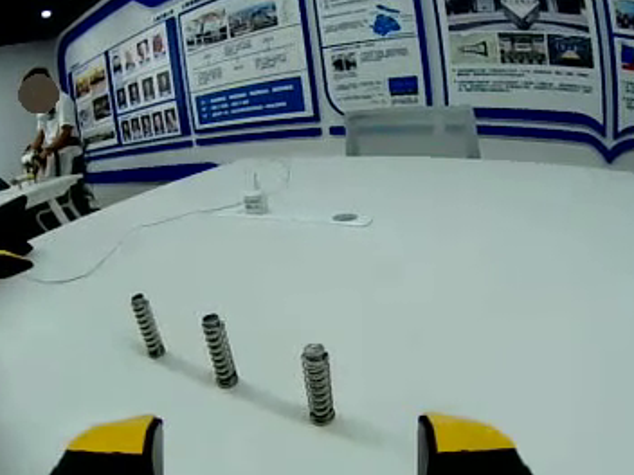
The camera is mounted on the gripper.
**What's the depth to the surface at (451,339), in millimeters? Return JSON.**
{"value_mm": 287}

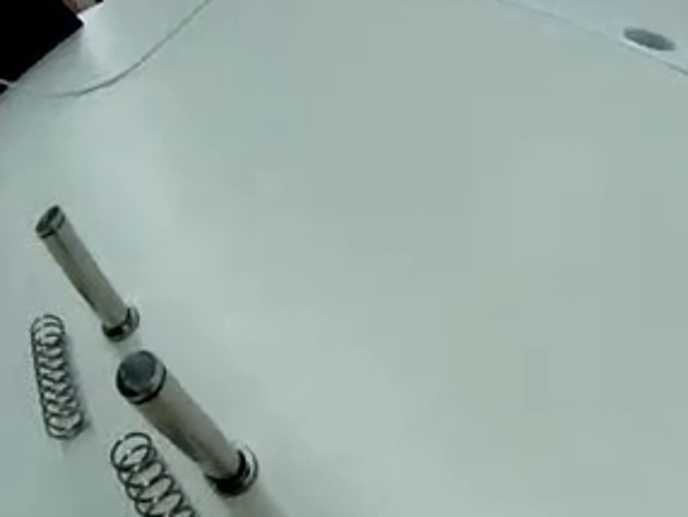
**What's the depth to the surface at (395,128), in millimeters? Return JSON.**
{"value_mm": 247}

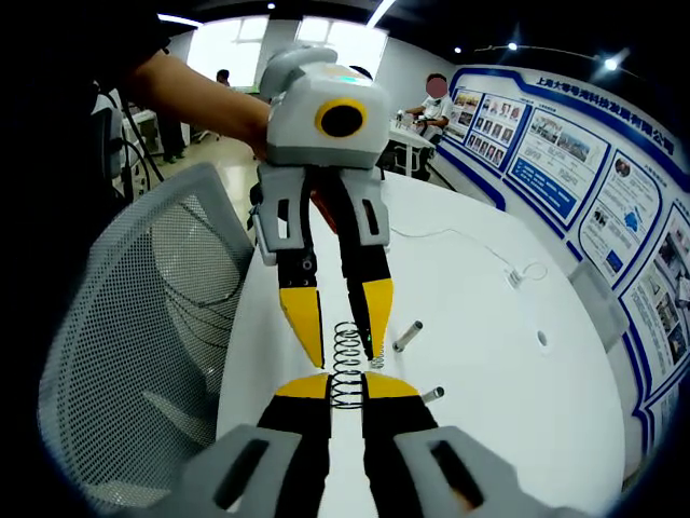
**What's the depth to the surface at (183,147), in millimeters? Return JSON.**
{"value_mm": 2482}

